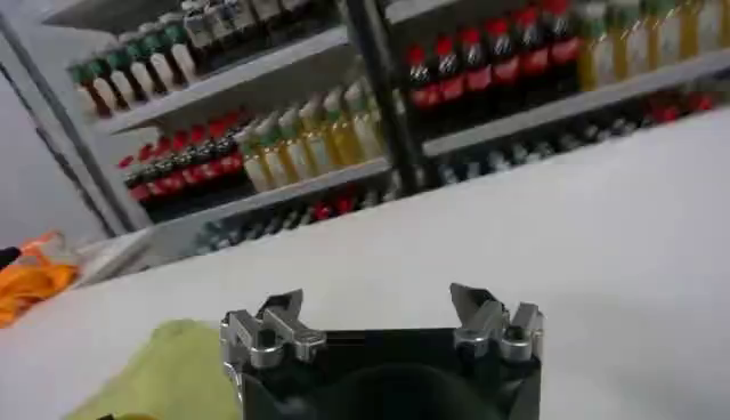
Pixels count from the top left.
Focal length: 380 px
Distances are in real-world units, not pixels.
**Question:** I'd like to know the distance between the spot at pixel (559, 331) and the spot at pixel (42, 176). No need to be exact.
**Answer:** Around 251 centimeters.

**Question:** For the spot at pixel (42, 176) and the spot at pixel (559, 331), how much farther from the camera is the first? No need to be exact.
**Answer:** Around 167 centimeters.

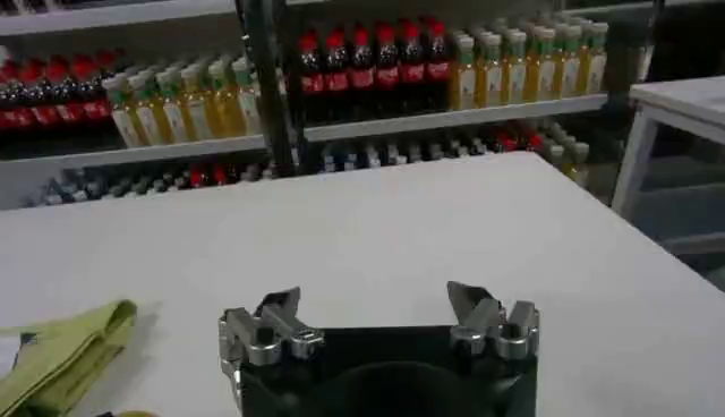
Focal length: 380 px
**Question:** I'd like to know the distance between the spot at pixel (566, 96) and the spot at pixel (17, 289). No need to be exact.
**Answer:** Around 125 centimeters.

